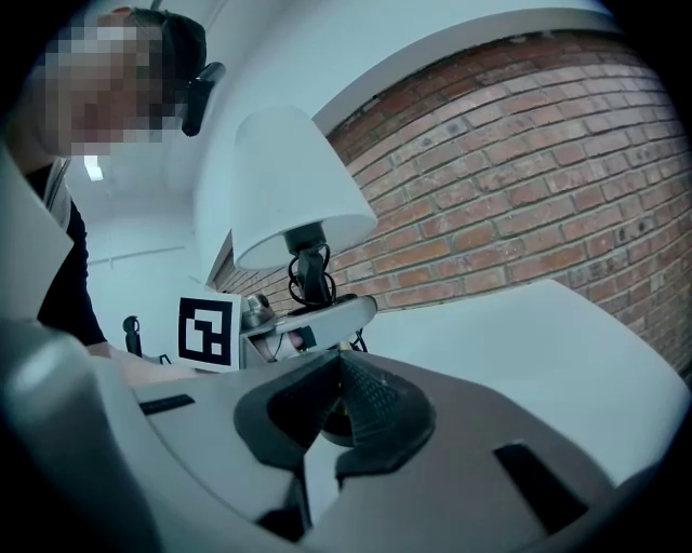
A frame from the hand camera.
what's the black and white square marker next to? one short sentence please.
it's next to the base of the lamp, on the left side.
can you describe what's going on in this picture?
it's a wide, fisheye view from a gripper, with its dark textured fingertips in the foreground. past them there's a lamp with a white shade, a white panel with a black square marker on it, and a white surface by a brick wall. a person with a blurred-out face is leaning in on the left.
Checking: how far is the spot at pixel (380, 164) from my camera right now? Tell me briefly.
45.8cm, roughly.
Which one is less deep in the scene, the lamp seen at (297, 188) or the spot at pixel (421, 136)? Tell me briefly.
The lamp seen at (297, 188), I think.
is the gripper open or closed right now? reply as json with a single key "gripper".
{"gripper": "closed"}
